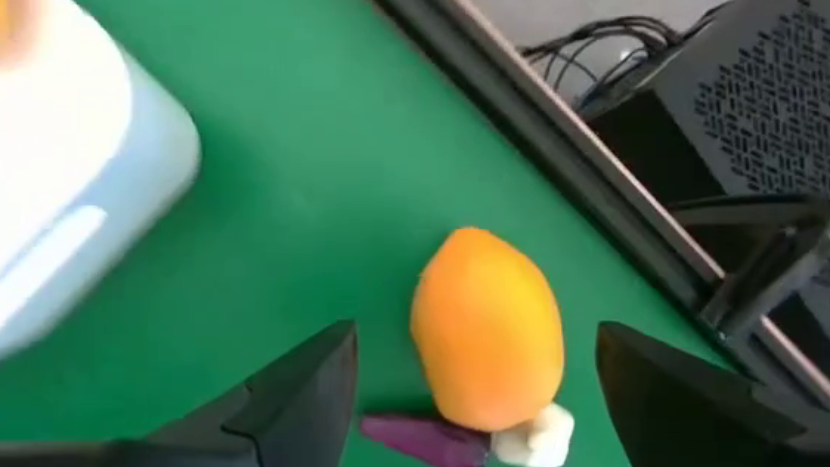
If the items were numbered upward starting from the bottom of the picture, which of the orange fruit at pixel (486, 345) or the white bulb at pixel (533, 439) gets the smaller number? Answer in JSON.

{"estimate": "the white bulb"}

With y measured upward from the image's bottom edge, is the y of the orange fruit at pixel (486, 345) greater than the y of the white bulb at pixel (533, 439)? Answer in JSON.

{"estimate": "yes"}

